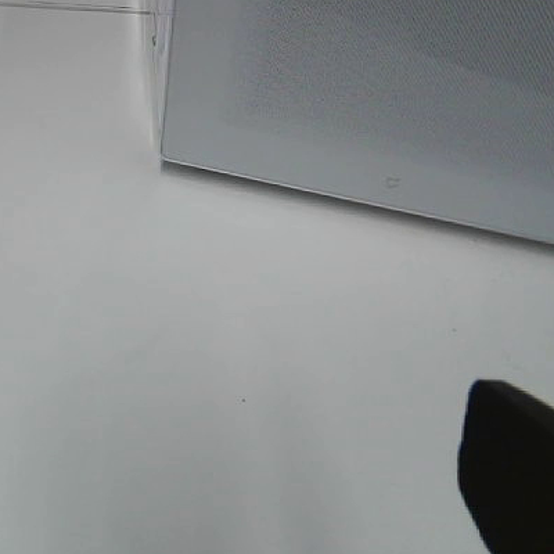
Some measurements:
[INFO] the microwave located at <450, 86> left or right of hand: Right.
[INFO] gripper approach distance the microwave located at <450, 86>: 34 cm.
